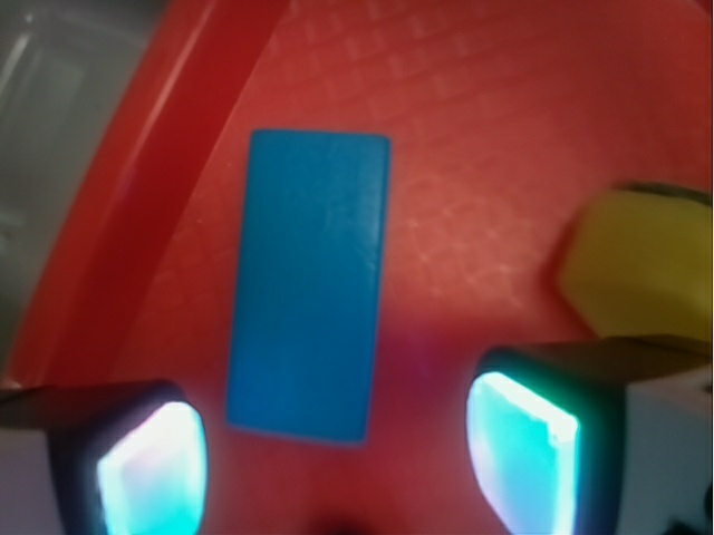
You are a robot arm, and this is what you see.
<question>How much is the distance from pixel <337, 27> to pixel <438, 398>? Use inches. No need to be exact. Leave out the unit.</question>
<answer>4</answer>
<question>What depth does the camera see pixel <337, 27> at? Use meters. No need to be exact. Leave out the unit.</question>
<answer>0.10</answer>
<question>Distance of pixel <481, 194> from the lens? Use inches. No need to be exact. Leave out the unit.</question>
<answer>4</answer>
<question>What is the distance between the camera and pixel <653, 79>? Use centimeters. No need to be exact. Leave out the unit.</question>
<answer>9</answer>
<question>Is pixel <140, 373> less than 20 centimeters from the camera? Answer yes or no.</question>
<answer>yes</answer>
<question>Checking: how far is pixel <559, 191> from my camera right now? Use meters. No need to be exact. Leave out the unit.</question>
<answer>0.09</answer>
